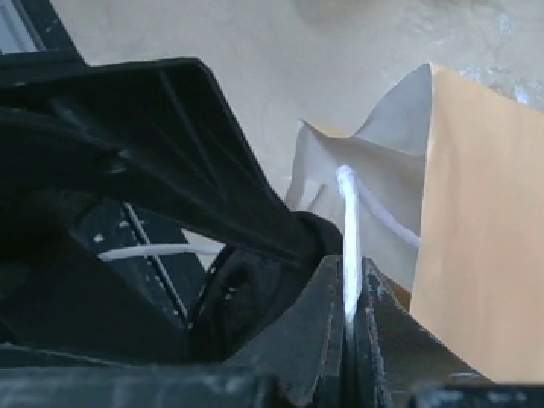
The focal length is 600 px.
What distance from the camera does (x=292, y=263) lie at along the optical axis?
0.207 metres

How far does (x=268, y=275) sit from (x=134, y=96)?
8.1 cm

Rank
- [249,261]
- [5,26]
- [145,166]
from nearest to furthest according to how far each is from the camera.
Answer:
[145,166] → [249,261] → [5,26]

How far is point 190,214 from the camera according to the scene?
0.184 m

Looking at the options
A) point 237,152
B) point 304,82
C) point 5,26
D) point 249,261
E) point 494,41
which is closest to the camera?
point 237,152

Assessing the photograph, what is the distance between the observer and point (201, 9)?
25.40 inches

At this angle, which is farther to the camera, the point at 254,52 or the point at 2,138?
the point at 254,52

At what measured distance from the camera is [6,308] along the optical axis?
219mm

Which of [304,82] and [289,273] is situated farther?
[304,82]

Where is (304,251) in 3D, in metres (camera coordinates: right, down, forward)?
(0.012, 0.016, 0.209)

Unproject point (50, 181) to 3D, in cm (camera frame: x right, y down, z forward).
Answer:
(-5.6, -0.6, 16.3)

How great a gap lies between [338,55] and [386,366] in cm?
50.8

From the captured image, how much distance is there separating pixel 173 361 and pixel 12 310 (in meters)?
0.061

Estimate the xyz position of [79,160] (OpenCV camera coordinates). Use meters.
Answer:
(-0.049, -0.011, 0.162)

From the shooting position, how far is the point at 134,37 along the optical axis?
26.62 inches

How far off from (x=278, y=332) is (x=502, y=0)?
0.493 meters

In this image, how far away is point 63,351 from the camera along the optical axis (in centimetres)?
21.9

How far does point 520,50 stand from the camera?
481 millimetres

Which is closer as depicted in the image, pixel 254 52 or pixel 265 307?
pixel 265 307

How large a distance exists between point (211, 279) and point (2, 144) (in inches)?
4.60

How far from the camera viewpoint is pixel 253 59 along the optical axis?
23.54 inches

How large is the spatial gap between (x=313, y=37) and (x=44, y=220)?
39.3 cm

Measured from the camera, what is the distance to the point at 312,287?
118 mm
